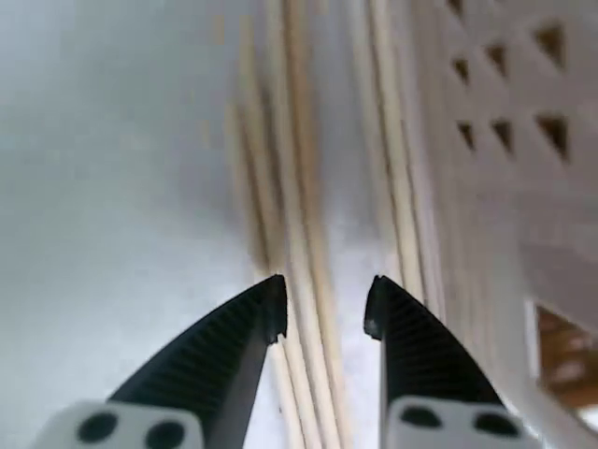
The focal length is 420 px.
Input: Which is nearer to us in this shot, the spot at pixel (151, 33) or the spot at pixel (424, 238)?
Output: The closer one is the spot at pixel (151, 33).
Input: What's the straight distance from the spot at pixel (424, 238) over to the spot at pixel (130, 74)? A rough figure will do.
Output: About 127 millimetres apart.
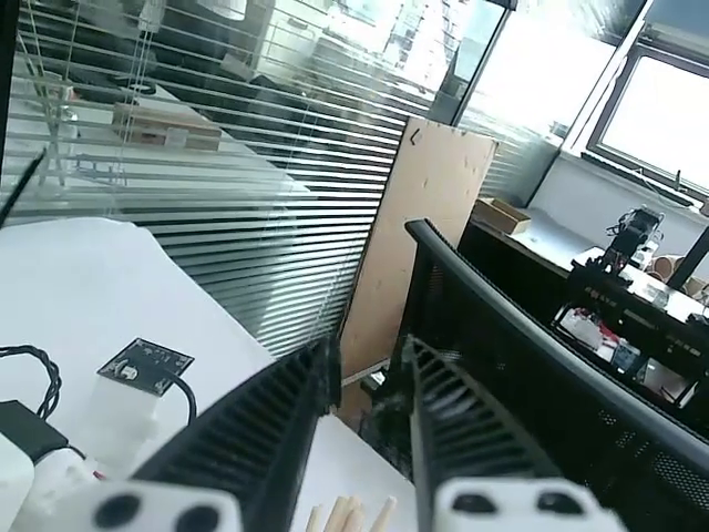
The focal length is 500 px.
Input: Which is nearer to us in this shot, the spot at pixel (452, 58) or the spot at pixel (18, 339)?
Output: The closer one is the spot at pixel (18, 339).
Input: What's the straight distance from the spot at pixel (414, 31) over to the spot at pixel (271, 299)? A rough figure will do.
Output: About 563 millimetres apart.
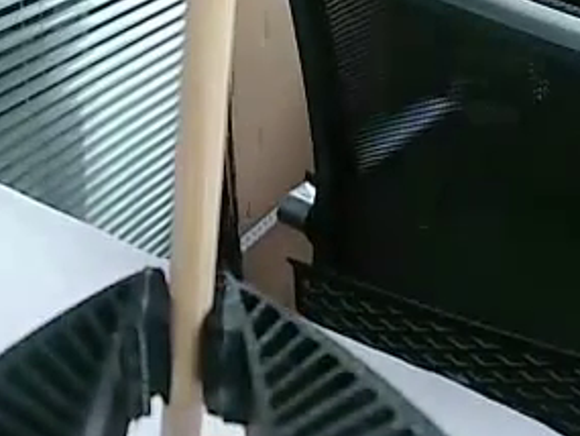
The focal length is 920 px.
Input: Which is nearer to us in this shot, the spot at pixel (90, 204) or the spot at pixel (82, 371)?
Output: The closer one is the spot at pixel (82, 371).
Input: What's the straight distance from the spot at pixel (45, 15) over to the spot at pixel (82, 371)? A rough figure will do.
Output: About 825 millimetres apart.
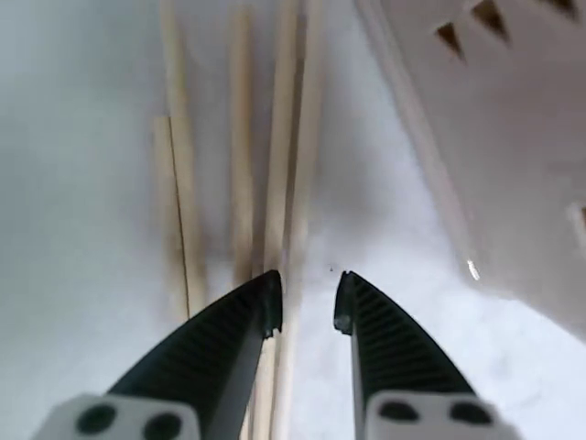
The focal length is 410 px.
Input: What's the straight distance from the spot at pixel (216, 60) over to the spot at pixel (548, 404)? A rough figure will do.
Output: About 176 millimetres apart.
